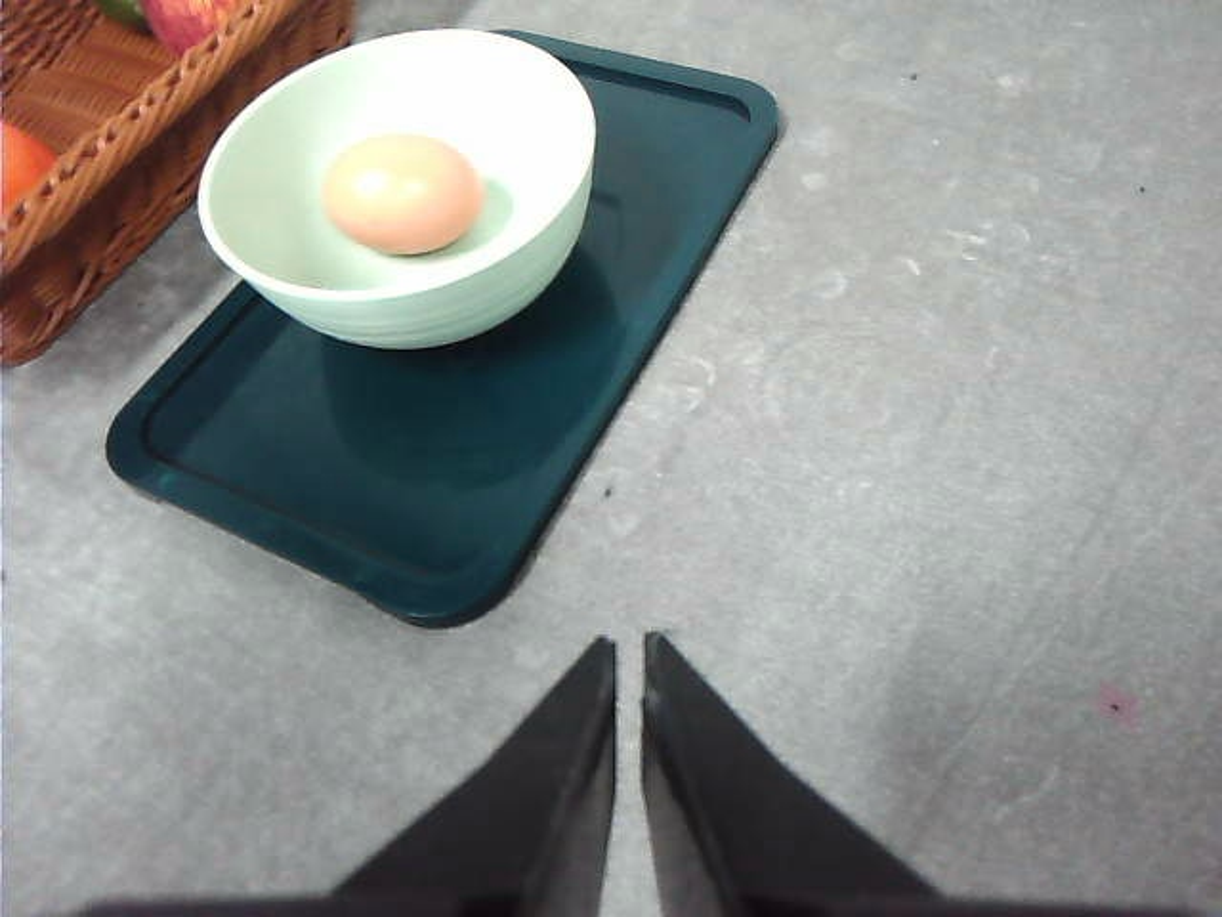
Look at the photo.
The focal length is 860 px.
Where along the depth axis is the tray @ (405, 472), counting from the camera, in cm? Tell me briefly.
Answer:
The tray @ (405, 472) appears at a camera distance of 29.2 cm.
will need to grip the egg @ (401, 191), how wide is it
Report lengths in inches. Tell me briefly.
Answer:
The span of the egg @ (401, 191) from edge to edge is 2.2 in.
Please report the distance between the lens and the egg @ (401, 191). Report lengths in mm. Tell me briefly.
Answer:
The depth of the egg @ (401, 191) is 309 mm.
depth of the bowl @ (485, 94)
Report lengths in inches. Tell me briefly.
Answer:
The bowl @ (485, 94) sits 12.8 in from the camera.
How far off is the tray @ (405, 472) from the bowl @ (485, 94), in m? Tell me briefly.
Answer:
The distance of the bowl @ (485, 94) from the tray @ (405, 472) is about 0.147 m.
